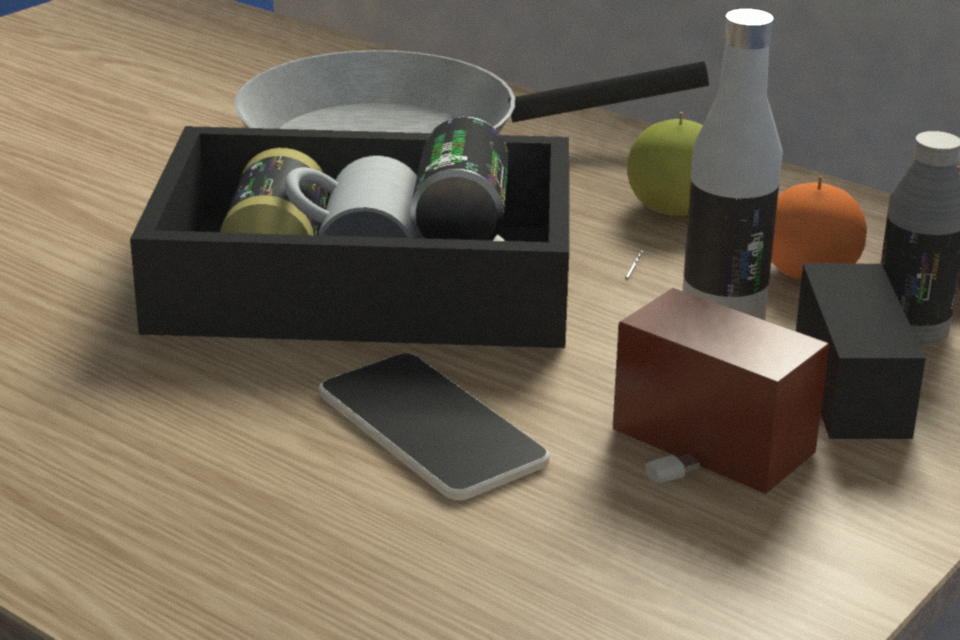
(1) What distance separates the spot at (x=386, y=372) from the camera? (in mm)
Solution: 1191 mm
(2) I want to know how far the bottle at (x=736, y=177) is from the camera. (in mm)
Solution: 1181 mm
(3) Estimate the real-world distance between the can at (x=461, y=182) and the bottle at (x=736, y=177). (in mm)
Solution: 193 mm
